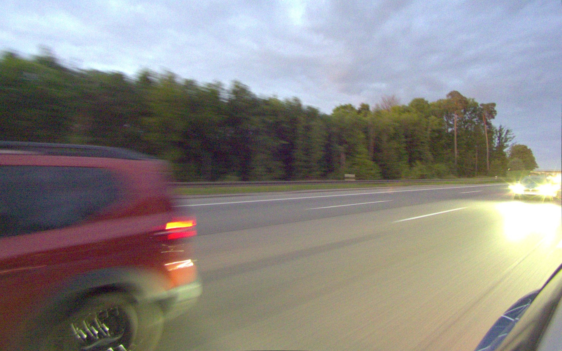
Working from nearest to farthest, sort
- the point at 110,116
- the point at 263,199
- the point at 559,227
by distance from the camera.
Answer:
the point at 559,227 → the point at 263,199 → the point at 110,116

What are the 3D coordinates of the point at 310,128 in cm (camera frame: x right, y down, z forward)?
(681, -878, 6017)

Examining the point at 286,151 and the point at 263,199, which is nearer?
the point at 263,199

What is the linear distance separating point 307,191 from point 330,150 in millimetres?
48036

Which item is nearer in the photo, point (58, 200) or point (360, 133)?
point (58, 200)

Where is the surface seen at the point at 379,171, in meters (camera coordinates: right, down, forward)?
(19.85, -0.04, 56.16)

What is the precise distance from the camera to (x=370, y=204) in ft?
44.8

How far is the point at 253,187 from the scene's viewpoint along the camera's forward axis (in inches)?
910

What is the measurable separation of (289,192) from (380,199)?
21.0 feet

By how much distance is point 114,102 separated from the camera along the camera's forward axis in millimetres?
36169

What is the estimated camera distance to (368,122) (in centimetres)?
6939

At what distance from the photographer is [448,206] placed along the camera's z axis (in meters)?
12.9

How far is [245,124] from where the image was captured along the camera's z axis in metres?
44.2

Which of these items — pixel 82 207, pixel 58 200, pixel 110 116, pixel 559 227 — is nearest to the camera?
pixel 58 200

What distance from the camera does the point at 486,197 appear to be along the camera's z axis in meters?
18.0

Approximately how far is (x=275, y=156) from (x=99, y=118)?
88.0ft

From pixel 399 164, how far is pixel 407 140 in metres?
17.9

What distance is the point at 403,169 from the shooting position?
62.9m

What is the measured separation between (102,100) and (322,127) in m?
37.5

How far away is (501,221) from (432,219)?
1.99 m

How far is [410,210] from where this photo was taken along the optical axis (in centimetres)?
1141

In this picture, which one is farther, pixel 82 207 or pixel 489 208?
pixel 489 208

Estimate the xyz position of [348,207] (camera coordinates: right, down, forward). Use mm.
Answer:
(3006, 1456, 12332)
